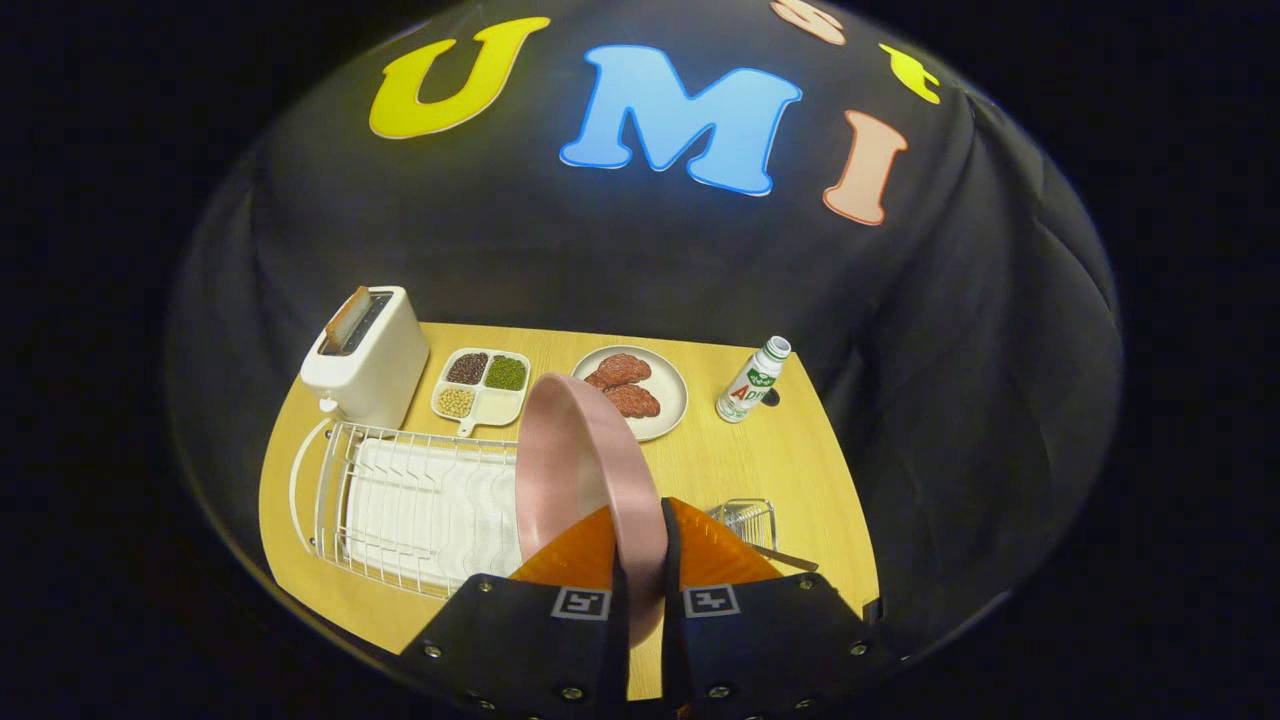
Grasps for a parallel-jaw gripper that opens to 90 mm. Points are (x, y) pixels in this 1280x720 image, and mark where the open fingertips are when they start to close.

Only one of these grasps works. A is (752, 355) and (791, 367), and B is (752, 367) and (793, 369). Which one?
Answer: A

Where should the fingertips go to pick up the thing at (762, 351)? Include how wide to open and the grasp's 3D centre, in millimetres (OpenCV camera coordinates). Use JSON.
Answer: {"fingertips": [[748, 351], [794, 366]], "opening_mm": 81, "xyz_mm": [185, -24, 472]}

